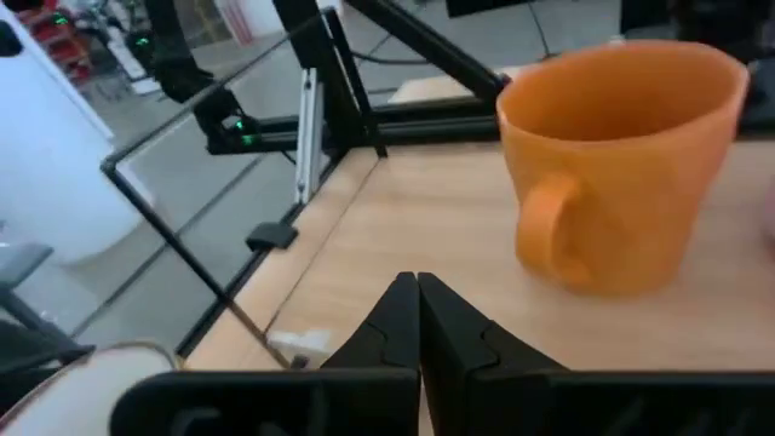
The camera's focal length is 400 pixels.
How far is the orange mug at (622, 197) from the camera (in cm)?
18.5
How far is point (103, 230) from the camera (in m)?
2.104
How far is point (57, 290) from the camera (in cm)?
202.5
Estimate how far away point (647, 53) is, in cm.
17.1
